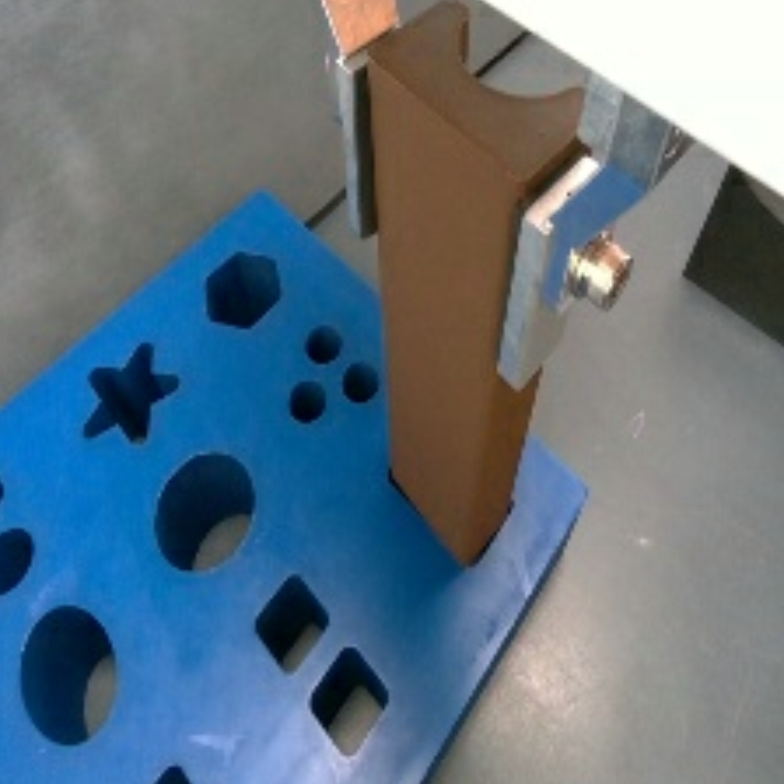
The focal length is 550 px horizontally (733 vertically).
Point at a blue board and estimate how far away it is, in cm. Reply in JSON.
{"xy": [243, 379], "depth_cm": 26.9}
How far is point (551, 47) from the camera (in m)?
0.49
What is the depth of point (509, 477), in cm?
20.9
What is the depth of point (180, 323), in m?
0.28
